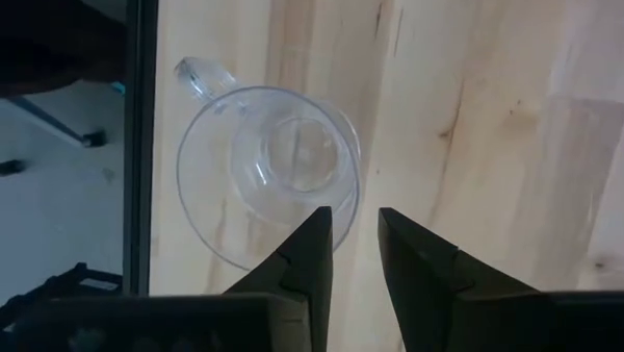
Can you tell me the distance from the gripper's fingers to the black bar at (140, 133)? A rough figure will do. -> The gap is 0.18 metres.
